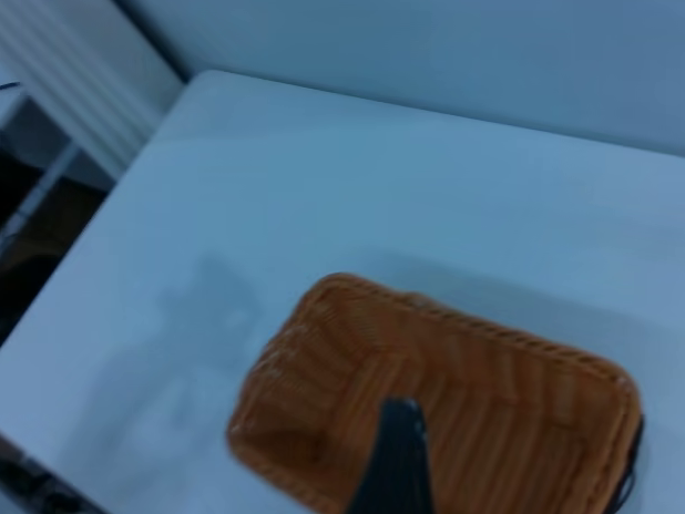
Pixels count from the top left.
### Could you estimate how far the spot at pixel <296, 188> is from the camera, in cm? Answer in a sentence.
It's about 89.9 centimeters away.

### how much deeper in the frame is the spot at pixel <268, 293> than the spot at pixel <676, 472>
(in cm) Tell me briefly.
Approximately 25.2 centimeters.

### Next: the spot at pixel <452, 70> or the spot at pixel <565, 394>, which is closer to the camera? Answer in a sentence.
That's the spot at pixel <565, 394>.

